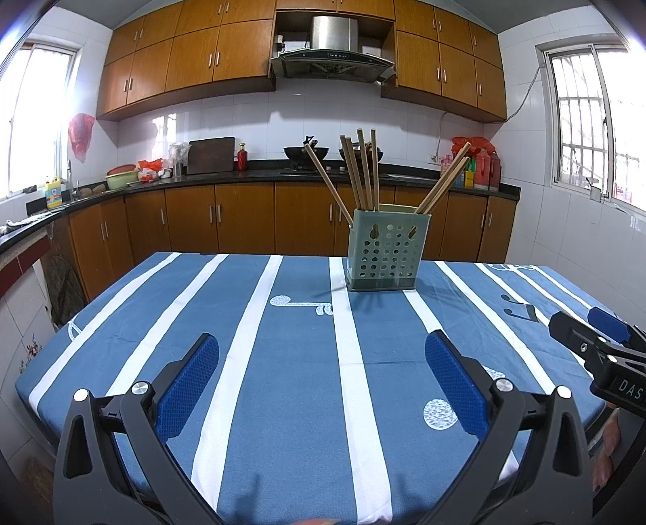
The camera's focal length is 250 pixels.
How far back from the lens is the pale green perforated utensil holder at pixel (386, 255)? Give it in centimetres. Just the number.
41.0
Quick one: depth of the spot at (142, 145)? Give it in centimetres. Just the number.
167.6
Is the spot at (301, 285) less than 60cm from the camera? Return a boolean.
true
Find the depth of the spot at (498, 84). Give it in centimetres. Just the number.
135.3
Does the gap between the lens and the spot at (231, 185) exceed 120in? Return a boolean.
false
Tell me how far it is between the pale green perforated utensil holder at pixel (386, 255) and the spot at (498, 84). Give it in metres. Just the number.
2.341
